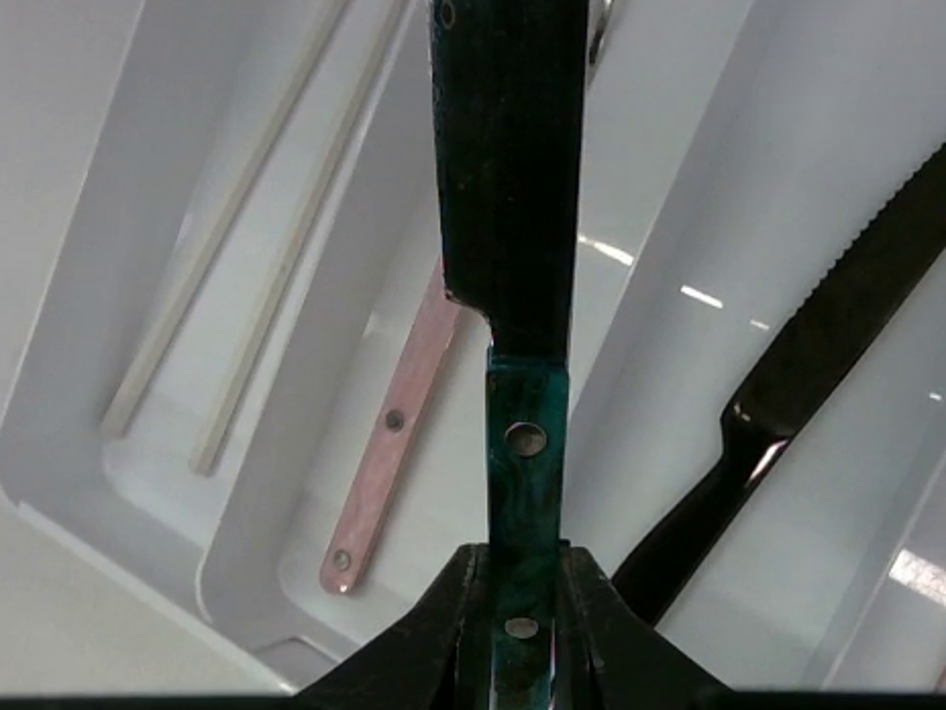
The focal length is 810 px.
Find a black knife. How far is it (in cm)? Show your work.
Position in the image: (900, 245)
Opposite edges: (812, 293), (873, 340)
Size in the image = sqrt((873 - 812)**2 + (340 - 293)**2) = 77 px
Physical size ~ 1.9 cm
Distance from the camera = focal length * physical size / size in the image = 810 * 1.9 / 77 = 20.0 cm
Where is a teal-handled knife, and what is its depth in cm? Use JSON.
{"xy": [510, 25], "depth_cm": 8.8}
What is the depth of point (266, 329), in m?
0.26
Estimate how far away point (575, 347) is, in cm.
22.5
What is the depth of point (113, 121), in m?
0.23
